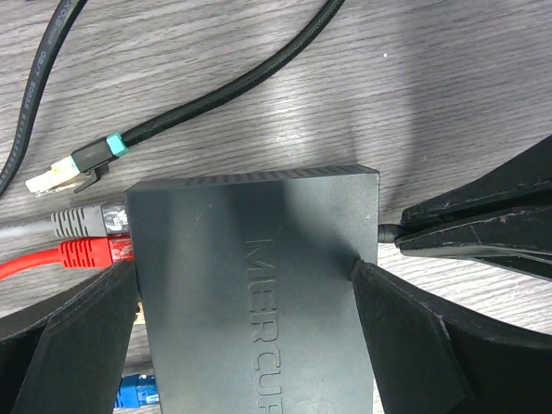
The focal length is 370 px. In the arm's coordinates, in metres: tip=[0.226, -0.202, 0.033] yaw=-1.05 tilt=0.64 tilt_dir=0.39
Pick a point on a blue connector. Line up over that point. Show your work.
Blue connector: pixel (138, 392)
Spot straight below the gripper: (247, 269)
Offset right in the image: about -0.051 m
Offset up in the image: about -0.064 m
Image right, in the arm's axes = (cos(yaw), sin(yaw)) = (cos(-1.05), sin(-1.05)) = (0.498, -0.867)
Image up, in the arm's axes = (-sin(yaw), cos(yaw)) = (0.867, 0.498)
Move = offset right * image right + offset up * image up = -0.051 * (0.498, -0.867) + (-0.064) * (0.867, 0.498) = (-0.081, 0.012) m
New position = tip + move = (0.226, -0.202) + (-0.081, 0.012) = (0.145, -0.190) m
Distance to move = sqrt((-0.081)^2 + 0.012^2) = 0.082 m
Lined up to begin with (within 0.02 m)? 0.082 >= 0.02, so no
